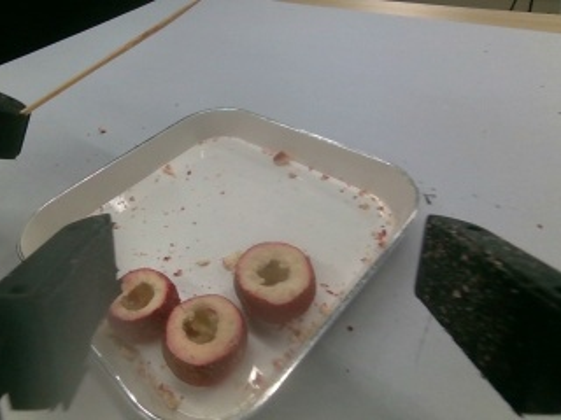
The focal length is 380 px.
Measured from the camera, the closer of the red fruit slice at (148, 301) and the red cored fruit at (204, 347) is the red cored fruit.
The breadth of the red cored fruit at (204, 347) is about 2.7 centimetres.
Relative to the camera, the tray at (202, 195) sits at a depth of 20.8 centimetres.
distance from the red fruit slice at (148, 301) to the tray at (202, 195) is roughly 7.4 centimetres
